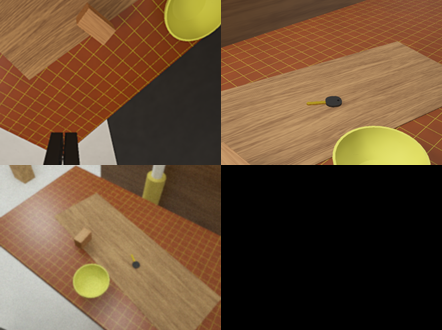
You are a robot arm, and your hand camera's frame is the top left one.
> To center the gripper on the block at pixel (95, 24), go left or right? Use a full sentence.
With respect to the fingers, the block at pixel (95, 24) is located on the right.
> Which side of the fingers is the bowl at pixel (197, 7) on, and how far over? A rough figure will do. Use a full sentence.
Centering the tool tip on the bowl at pixel (197, 7) calls for a sideways translation of 22 cm to the right.
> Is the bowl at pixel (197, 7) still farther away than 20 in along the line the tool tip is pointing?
No
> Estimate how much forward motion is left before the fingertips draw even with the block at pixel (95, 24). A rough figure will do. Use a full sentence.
Projected onto the approach axis, the distance from the fingertips to the block at pixel (95, 24) comes to 27 cm.
